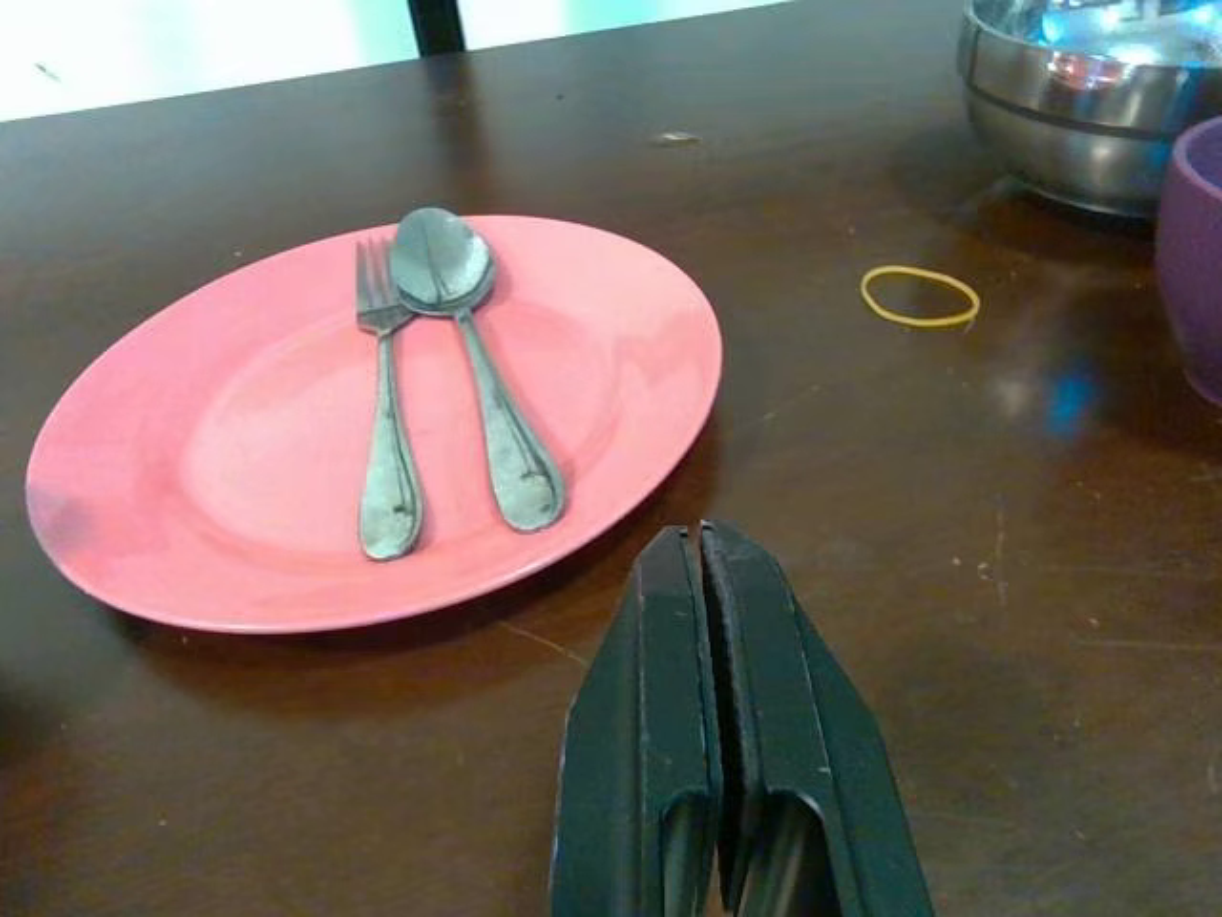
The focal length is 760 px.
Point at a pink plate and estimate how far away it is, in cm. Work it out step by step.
Location: (249, 461)
Endpoints: (33, 528), (717, 323)
Size in the image = √((717 - 33)² + (528 - 323)²) = 714 px
Actual size ≈ 21.0 cm
Depth = focal length × actual size / size in the image = 760 × 21.0 / 714 = 22.4 cm
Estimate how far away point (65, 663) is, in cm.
20.0
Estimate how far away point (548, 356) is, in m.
0.274
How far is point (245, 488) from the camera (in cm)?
23.6
